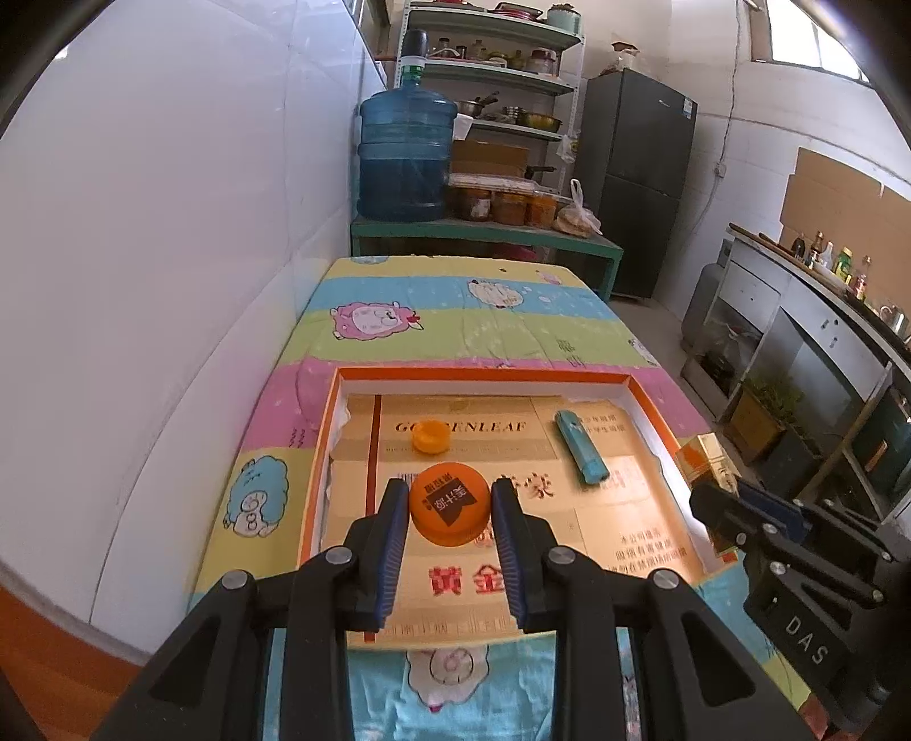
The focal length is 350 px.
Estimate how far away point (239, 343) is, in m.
0.28
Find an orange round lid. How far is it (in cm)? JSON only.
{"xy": [447, 497], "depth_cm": 11.8}
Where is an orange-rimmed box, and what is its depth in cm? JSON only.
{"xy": [605, 523], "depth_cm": 23.6}
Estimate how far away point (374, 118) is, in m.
0.67
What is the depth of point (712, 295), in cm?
126.9
